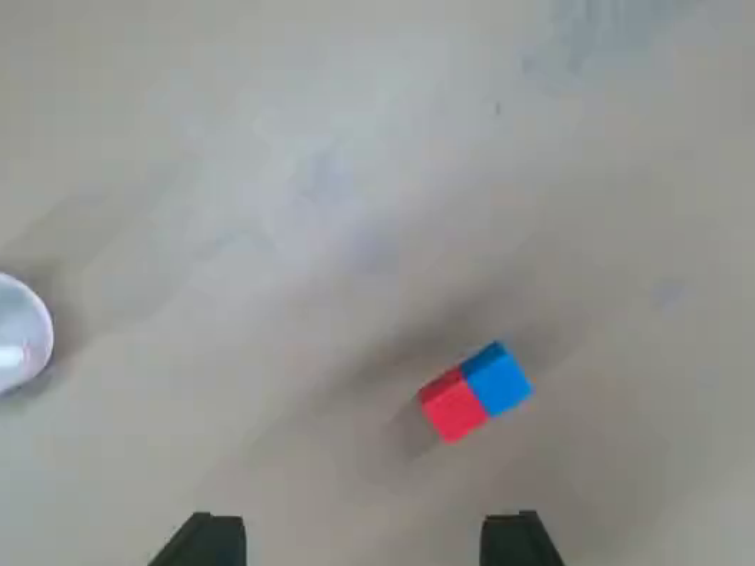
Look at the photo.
Operator: Is the red magnetic block located at x=449, y=405 narrow enough for fingers limited to a 7.4 cm opening? (yes/no)
Robot: yes
Operator: Hey, quick question: would the blue magnetic block located at x=499, y=378 be too wide for the gripper if the fingers open to 6 cm? (yes/no)
Robot: no
Operator: Horizontally speaking, does the blue magnetic block located at x=499, y=378 need to move left or right to be in the middle of the image?
Robot: left
